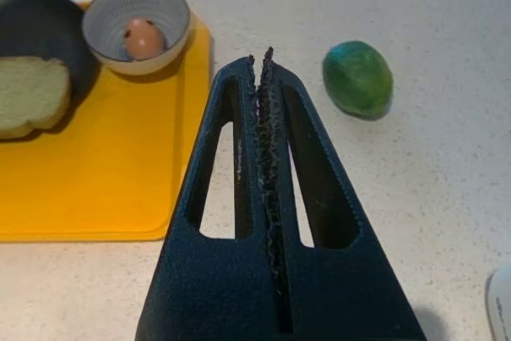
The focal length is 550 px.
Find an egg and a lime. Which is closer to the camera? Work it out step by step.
Egg: pixel (145, 43), depth ≈ 59.2 cm
Lime: pixel (359, 81), depth ≈ 53.4 cm
Comparison: 53.4 < 59.2
Closer to the camera: lime
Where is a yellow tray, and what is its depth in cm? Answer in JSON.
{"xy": [74, 185], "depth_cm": 55.5}
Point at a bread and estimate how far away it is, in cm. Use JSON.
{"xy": [7, 94], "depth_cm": 58.2}
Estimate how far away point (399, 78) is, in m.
0.596
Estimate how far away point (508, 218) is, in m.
0.505
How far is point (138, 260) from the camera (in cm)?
51.0
